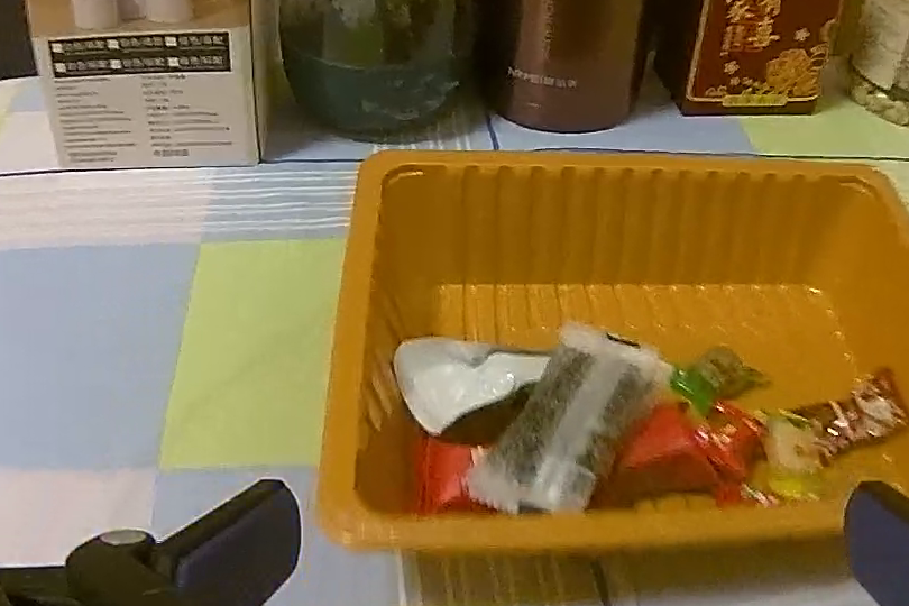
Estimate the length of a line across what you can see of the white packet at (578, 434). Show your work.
Actual size: about 3.9 cm
Edge pixels: (527, 401), (613, 456)
Size in the image = sqrt((613 - 527)^2 + (456 - 401)^2) = 102 px
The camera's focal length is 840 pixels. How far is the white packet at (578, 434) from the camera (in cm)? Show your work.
Distance = focal length * actual size / size in the image = 840 * 3.9 / 102 = 32.1 cm
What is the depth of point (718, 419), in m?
0.37
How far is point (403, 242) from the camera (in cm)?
39.5
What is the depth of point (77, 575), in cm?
7.9
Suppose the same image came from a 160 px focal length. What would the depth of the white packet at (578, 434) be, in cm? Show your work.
Distance = focal length * actual size / size in the image = 160 * 3.9 / 102 = 6.1 cm
